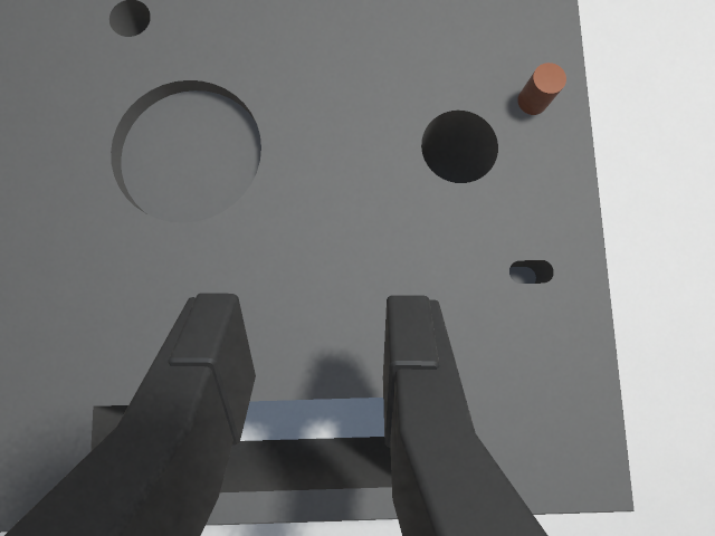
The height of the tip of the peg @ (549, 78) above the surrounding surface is 0.012 m.
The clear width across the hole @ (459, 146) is 0.023 m.
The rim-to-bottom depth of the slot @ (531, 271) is 0.013 m.
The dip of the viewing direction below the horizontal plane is 81°.
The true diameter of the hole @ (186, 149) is 0.045 m.
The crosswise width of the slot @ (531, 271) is 0.007 m.
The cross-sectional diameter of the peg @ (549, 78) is 0.009 m.
